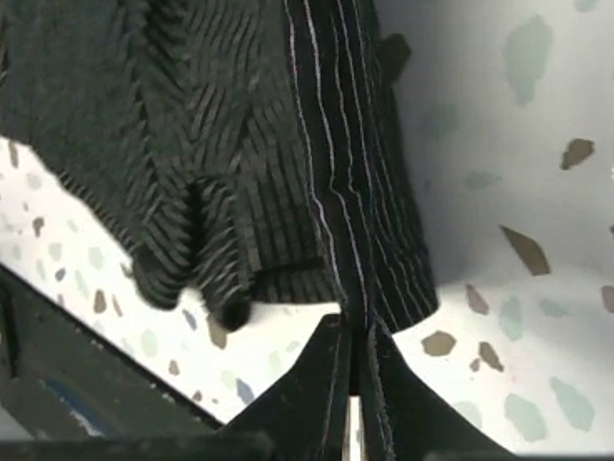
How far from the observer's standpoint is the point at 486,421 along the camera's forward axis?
204 millimetres

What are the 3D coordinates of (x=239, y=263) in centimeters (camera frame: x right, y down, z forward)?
(-2.2, 1.1, 22.4)

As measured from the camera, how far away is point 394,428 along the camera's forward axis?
80 millimetres

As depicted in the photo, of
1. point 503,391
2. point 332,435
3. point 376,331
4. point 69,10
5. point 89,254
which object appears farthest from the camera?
point 89,254

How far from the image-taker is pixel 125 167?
0.284m

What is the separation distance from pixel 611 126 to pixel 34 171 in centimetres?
34.1

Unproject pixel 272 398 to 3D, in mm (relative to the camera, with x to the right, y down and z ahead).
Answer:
(-5, 24, 93)

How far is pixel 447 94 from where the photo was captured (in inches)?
7.34

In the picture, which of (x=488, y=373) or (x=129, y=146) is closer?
(x=488, y=373)

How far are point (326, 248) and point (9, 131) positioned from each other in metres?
0.294

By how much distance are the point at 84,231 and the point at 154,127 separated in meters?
0.135

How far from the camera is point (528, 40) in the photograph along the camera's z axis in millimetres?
165

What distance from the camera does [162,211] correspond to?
0.255 m

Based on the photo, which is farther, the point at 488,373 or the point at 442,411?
the point at 488,373

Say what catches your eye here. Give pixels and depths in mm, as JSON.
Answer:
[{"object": "underwear", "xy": [182, 52], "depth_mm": 240}]

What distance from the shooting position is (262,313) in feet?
0.901

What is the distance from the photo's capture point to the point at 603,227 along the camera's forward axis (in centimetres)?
16.2
